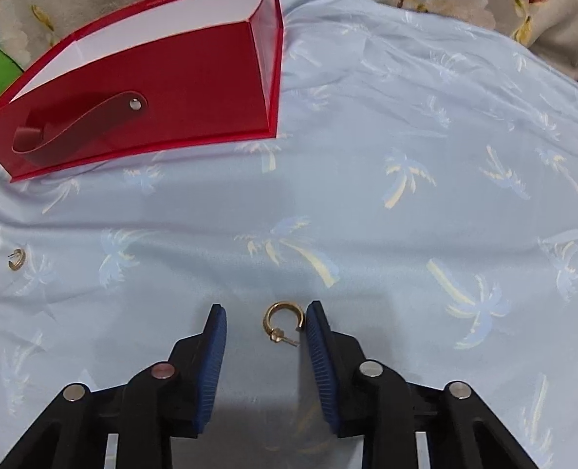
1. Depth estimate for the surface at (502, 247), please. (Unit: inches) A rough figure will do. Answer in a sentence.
The surface at (502, 247) appears at a camera distance of 6 inches.
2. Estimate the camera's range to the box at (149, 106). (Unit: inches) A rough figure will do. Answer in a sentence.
The z-distance from the camera to the box at (149, 106) is 8 inches.
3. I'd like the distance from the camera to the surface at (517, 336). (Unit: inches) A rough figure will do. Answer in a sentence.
From the lens, the surface at (517, 336) is about 4 inches away.
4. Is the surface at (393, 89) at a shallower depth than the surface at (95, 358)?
No
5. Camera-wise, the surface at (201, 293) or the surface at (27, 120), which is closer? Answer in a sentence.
Between the surface at (201, 293) and the surface at (27, 120), the one more in the foreground is the surface at (201, 293).
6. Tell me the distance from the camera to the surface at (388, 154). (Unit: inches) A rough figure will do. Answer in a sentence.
Relative to the camera, the surface at (388, 154) sits at a depth of 8 inches.
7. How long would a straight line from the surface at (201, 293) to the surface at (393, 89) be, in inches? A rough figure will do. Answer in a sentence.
In the real scene, the surface at (201, 293) and the surface at (393, 89) are separated by 10 inches, point to point.
